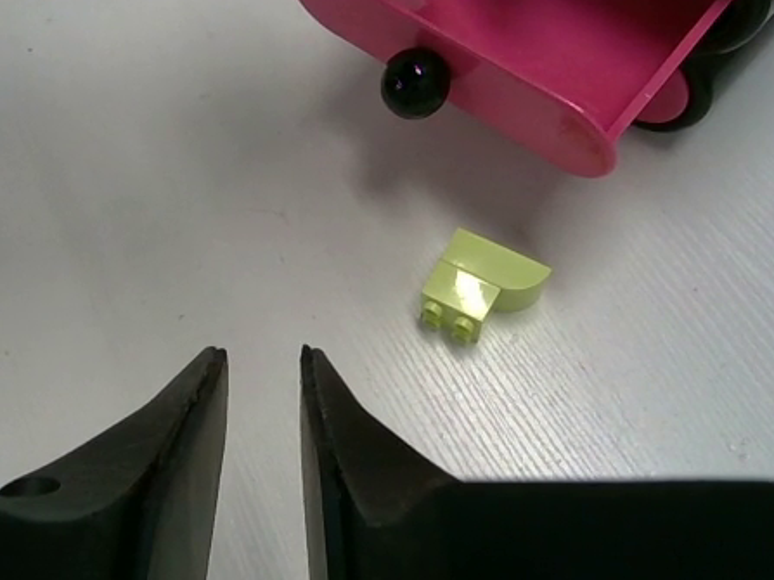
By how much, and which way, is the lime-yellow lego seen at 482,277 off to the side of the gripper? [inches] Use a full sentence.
Lining my fingers up with the lime-yellow lego seen at 482,277 takes a sideways move of 3.7 in right.

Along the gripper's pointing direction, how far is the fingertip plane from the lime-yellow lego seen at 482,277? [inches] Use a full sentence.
Measured along the approach axis, the fingertips are short of the lime-yellow lego seen at 482,277 by 4.7 in.

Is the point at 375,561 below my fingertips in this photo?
Yes.

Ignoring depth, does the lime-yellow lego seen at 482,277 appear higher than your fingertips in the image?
Yes.

